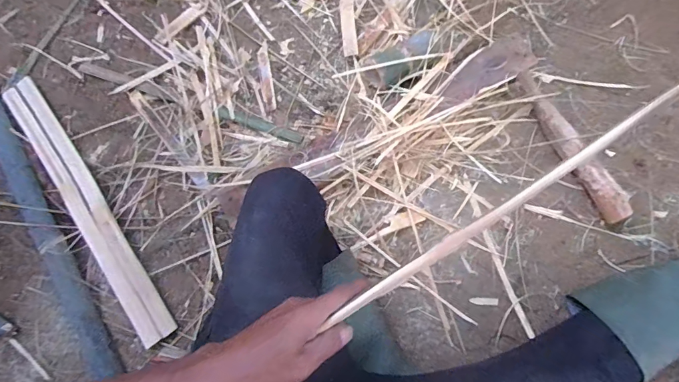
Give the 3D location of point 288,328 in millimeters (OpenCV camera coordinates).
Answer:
(-43, 118, 343)

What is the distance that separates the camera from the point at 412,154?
796 mm

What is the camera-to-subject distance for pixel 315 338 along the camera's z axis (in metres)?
0.36

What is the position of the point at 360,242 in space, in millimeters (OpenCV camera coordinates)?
(40, 98, 750)

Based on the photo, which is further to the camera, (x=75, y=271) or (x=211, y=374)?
(x=75, y=271)

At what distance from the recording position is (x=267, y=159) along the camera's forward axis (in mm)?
806

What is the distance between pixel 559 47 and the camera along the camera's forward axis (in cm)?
88.8

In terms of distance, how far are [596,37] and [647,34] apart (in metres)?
0.12

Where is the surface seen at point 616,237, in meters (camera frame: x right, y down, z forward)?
(0.545, 0.091, 0.768)

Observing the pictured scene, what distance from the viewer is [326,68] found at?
0.86 meters

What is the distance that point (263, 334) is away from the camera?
0.34 m

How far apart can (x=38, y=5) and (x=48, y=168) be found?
0.41 m

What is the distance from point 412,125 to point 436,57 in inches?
6.43

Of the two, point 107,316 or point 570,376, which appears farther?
point 107,316

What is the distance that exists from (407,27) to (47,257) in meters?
0.87

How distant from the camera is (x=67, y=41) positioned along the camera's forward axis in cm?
87.0

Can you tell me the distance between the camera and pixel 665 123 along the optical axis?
0.82m

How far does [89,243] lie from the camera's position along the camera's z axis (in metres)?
0.76

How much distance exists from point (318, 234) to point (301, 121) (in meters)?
0.31

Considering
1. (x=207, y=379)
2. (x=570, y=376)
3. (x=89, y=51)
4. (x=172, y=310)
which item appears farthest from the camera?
(x=89, y=51)

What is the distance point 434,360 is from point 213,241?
46.8 cm

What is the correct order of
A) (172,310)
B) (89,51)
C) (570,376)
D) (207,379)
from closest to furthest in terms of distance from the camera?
(207,379), (570,376), (172,310), (89,51)

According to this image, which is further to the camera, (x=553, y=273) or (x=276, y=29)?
(x=276, y=29)
